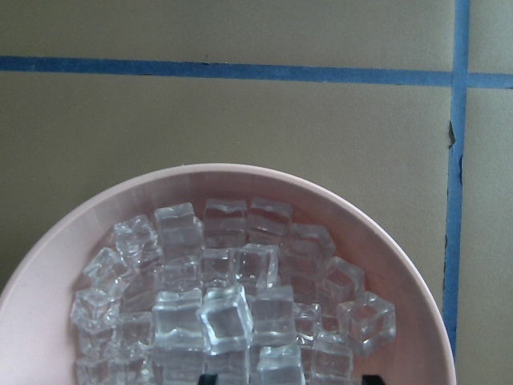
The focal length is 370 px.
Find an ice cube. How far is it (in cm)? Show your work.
Pixel: (269, 216)
Endpoints: (247, 218), (288, 226)
Size in the image = √((288 - 247)² + (226 - 218)²) = 42 px
Actual size ≈ 2.3 cm
Depth = focal length · actual size / size in the image = 370 · 2.3 / 42 = 20.3 cm
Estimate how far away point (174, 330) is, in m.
0.191
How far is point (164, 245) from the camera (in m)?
0.201
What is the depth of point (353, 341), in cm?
19.7
